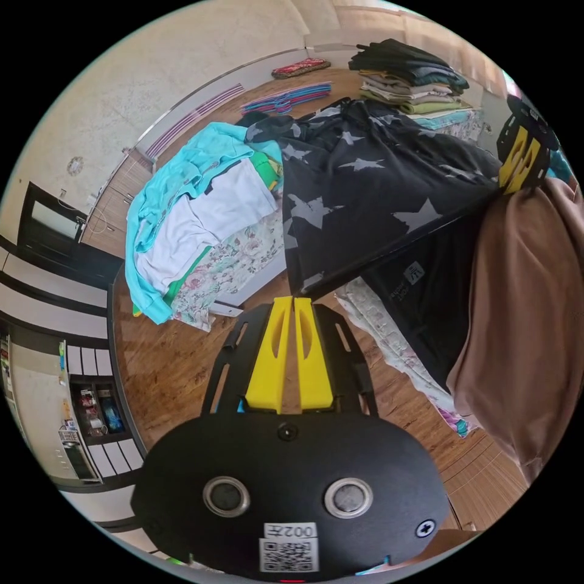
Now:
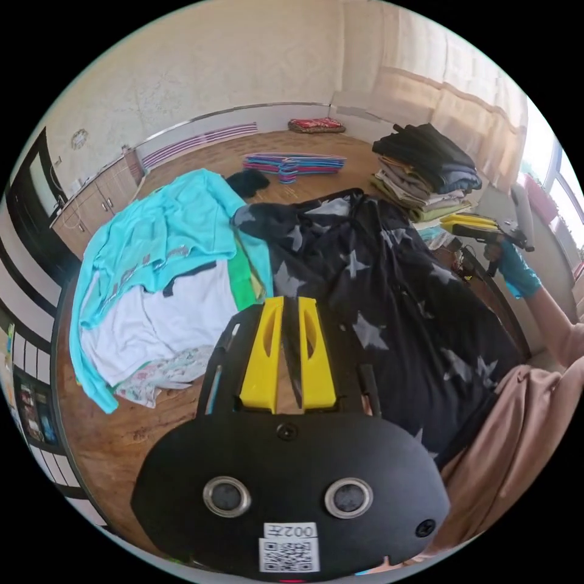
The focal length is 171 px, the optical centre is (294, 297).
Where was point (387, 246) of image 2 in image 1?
[377, 125]
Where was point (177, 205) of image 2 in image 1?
[199, 150]
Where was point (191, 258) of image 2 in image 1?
[221, 165]
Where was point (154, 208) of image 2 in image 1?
[179, 163]
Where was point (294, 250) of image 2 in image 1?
[296, 136]
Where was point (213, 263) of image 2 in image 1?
[239, 160]
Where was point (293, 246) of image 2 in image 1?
[294, 134]
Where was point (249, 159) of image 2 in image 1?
[245, 108]
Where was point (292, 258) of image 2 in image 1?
[295, 140]
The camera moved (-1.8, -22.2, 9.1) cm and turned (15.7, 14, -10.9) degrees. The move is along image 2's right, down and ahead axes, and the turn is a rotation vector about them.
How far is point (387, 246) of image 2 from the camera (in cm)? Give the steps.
Match in image 1: (377, 125)
Lens distortion: too large to triangulate
Depth: about 40.9 cm
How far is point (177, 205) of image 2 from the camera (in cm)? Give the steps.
Match in image 1: (199, 150)
Lens distortion: too large to triangulate
Depth: about 43.1 cm
